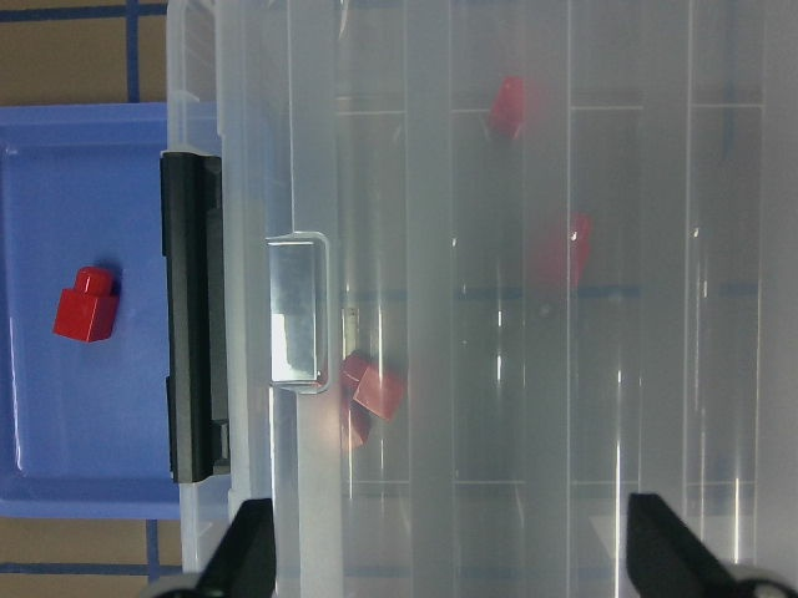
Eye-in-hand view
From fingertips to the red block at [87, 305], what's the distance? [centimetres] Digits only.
39.4
